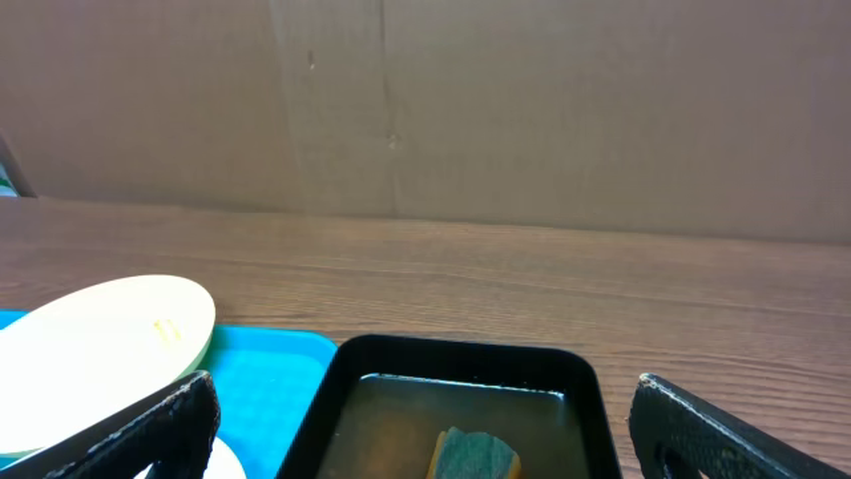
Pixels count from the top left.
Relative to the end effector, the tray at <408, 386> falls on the left.
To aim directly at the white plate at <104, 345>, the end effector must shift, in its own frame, down.
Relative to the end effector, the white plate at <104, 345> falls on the left.
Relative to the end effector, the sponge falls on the right.
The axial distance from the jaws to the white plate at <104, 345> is 9.1 inches.
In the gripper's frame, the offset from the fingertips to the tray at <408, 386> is 0.4 inches left, 7.0 inches down and 7.5 inches forward.
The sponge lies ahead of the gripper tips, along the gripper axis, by 4.5 inches.
